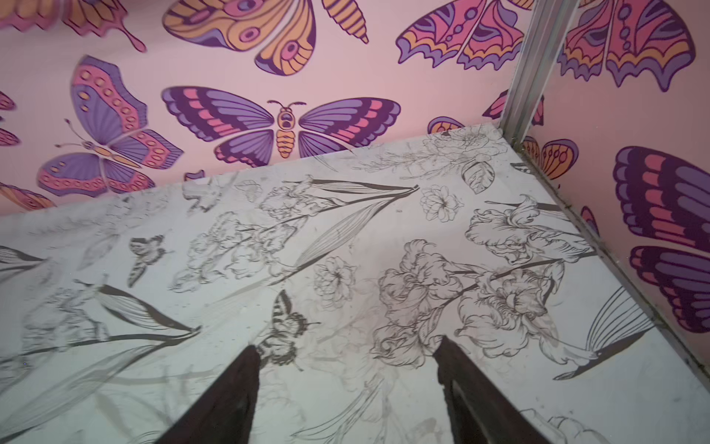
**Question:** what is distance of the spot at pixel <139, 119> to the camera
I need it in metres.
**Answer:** Around 0.410 metres

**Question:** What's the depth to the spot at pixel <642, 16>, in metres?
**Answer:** Around 0.244 metres

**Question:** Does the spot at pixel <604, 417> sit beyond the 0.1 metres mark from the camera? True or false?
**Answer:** True

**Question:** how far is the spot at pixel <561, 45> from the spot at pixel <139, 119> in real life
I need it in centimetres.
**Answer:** Around 63.9 centimetres

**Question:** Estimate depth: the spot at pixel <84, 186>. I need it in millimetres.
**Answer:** Around 493 millimetres

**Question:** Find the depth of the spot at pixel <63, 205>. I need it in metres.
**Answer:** Around 0.497 metres

